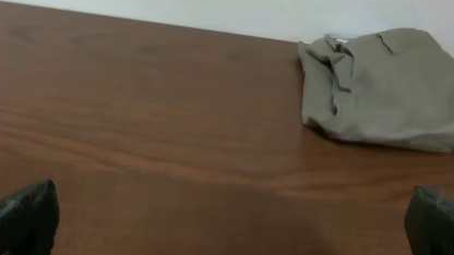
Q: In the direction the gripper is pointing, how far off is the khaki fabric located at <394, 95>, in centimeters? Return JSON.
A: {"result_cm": 31.2}
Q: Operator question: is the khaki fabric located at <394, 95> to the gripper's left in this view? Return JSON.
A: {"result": false}
